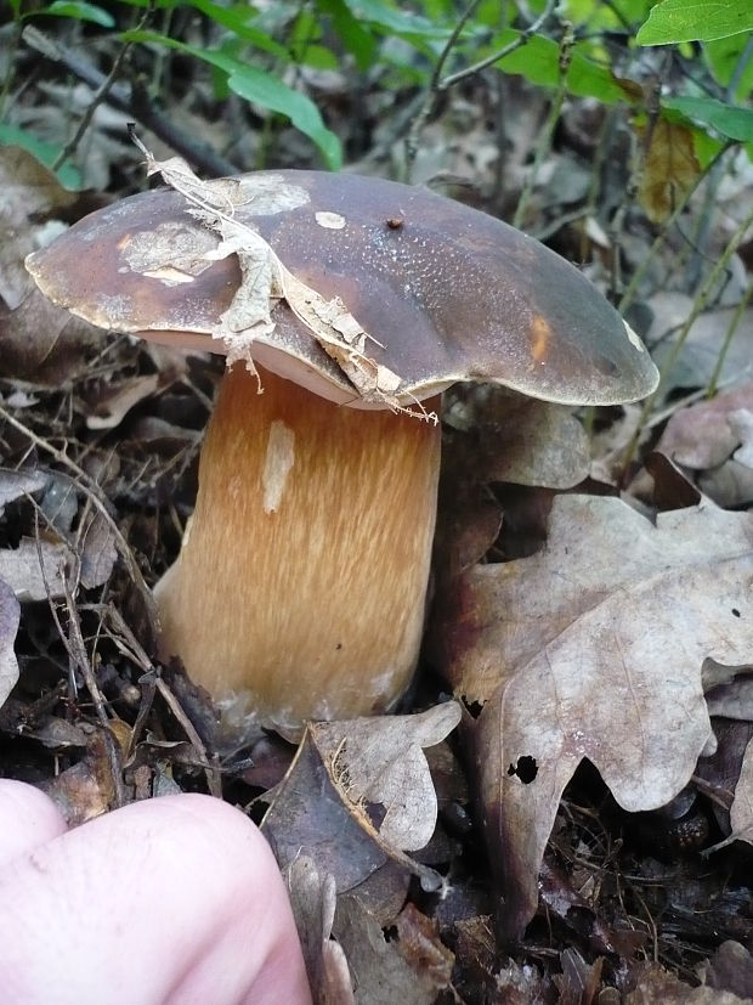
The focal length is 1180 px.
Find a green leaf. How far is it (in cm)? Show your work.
Pixel: (259, 92)
Edges: (125, 32), (341, 151)
Size in pixels = sqrt((341 - 125)^2 + (151 - 32)^2) = 247 px
Real size: about 5.2 cm
Distance = focal length * real size / size in pixels = 1180 * 5.2 / 247 = 24.8 cm
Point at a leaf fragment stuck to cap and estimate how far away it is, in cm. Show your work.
Pixel: (276, 288)
Edges: (130, 130), (434, 422)
Size in pixels = sqrt((434 - 130)^2 + (422 - 130)^2) = 422 px
Real size: about 6.2 cm
Distance = focal length * real size / size in pixels = 1180 * 6.2 / 422 = 17.3 cm
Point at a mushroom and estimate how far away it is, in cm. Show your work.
Pixel: (328, 408)
Edges: (265, 724), (377, 180)
Size in pixels = sqrt((377 - 265)^2 + (724 - 180)^2) = 555 px
Real size: about 9.5 cm
Distance = focal length * real size / size in pixels = 1180 * 9.5 / 555 = 20.2 cm
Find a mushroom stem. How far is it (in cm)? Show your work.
Pixel: (303, 554)
Edges: (281, 726), (324, 401)
Size in pixels = sqrt((324 - 281)^2 + (726 - 401)^2) = 328 px
Real size: about 5.9 cm
Distance = focal length * real size / size in pixels = 1180 * 5.9 / 328 = 21.2 cm
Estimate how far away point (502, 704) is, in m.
0.211
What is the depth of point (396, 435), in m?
0.208
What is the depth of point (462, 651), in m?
0.228
